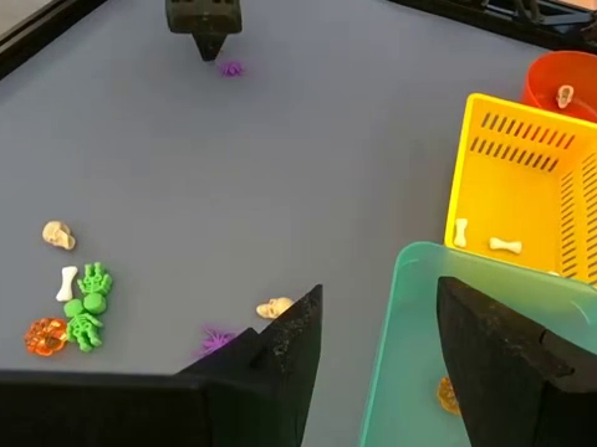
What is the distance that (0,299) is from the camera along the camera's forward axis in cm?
28.3

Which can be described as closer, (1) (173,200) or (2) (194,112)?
(1) (173,200)

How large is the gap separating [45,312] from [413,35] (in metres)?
0.432

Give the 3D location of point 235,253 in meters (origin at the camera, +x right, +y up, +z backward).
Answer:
(-0.045, -0.022, -0.301)

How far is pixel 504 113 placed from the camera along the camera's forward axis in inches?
12.34

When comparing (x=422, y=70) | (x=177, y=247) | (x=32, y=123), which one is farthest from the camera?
(x=422, y=70)

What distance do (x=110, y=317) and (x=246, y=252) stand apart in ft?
0.325

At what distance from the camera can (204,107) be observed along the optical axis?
0.378m

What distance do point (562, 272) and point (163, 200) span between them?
0.311 metres

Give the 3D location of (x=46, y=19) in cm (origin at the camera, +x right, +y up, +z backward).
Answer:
(-24.9, 20.4, -42.2)

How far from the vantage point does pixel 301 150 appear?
1.159ft

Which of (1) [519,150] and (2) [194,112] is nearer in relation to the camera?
(1) [519,150]

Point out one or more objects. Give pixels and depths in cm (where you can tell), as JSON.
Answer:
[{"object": "purple spider", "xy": [218, 335]}, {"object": "white bone", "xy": [69, 284], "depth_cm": 28.3}, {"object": "orange pumpkin", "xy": [44, 335], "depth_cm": 26.2}, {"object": "purple trinket", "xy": [231, 68], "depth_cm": 40.6}]

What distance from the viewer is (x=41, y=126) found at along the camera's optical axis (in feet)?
1.196

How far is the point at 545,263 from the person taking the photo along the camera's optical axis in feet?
0.965

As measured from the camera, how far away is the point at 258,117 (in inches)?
14.69

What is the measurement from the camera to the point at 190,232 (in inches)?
12.21

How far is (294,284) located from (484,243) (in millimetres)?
151
